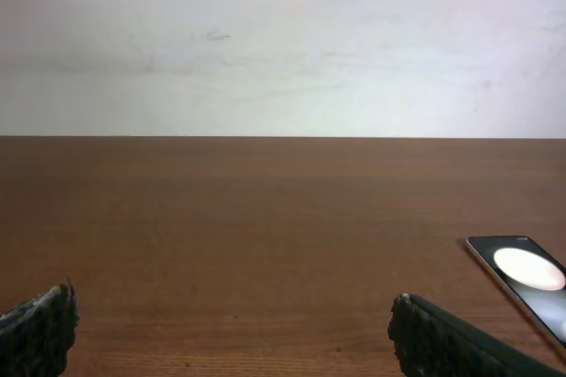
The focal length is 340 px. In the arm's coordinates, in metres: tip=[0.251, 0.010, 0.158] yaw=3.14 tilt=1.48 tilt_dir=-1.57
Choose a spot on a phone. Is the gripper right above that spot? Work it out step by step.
Phone: at (531, 276)
Spot straight below the gripper: below the picture
Offset right in the picture ≈ 0.276 m
Offset up in the picture ≈ 0.167 m
Picture right, in the arm's axes = (cos(yaw), sin(yaw)) = (cos(3.14), sin(3.14)) = (-1.000, 0.002)
Picture up, in the arm's axes = (-sin(yaw), cos(yaw)) = (-0.002, -1.000)
Move = offset right × picture right + offset up × picture up = 0.276 × (-1.000, 0.002) + 0.167 × (-0.002, -1.000) = (-0.276, -0.166) m
Goal = tip + move = (0.251, 0.010) + (-0.276, -0.166) = (-0.025, -0.156) m
Distance to move = √((-0.276)² + (-0.166)²) = 0.322 m
Lined up (within 0.02 m)? 0.322 ≥ 0.02, so no
